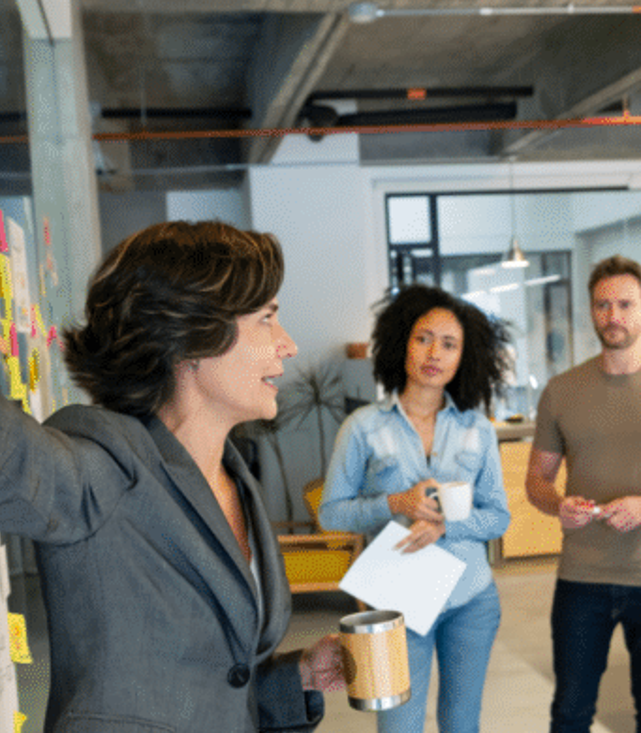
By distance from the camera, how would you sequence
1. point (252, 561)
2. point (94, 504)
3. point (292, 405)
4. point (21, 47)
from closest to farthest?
point (94, 504), point (252, 561), point (21, 47), point (292, 405)

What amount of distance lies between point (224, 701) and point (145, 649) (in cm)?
12

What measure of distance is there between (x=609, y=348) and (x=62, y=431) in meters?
2.18

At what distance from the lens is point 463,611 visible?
2659 millimetres

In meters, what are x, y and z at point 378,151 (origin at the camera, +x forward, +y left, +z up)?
(10.04, -0.54, 1.93)

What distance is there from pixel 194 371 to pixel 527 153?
929cm

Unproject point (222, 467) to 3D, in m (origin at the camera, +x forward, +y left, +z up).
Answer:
(1.46, 0.13, -0.14)

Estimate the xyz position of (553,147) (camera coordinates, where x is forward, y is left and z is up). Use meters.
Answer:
(10.15, -2.17, 2.02)

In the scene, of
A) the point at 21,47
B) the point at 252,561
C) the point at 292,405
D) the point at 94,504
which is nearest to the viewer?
the point at 94,504

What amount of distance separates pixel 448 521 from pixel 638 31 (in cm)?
531

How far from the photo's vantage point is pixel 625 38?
283 inches

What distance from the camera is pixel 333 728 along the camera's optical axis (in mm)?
4665

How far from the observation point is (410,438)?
2767 millimetres

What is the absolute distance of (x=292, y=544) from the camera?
7050mm

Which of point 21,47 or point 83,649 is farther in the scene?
point 21,47

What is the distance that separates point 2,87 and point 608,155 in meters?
8.94

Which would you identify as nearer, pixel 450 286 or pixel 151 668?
pixel 151 668

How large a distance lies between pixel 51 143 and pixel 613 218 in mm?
7594

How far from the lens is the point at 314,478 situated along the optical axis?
9.60 meters

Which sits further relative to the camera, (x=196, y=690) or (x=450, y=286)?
(x=450, y=286)

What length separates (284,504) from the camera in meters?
9.83

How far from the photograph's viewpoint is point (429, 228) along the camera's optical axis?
10.3 meters

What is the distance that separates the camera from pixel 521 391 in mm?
10239
